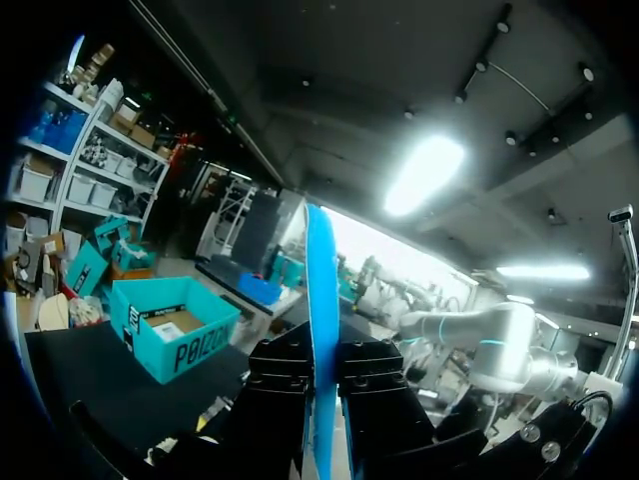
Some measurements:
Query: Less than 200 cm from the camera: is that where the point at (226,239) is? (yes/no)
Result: no
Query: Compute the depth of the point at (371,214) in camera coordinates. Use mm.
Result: Depth: 5862 mm.
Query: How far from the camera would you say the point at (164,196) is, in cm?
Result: 214.1 cm, roughly.
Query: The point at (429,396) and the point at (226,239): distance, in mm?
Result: About 4384 mm, straight-line.
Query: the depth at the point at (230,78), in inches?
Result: It's 84.9 in away.
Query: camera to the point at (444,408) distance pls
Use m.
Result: It's roughly 1.326 m from the lens.
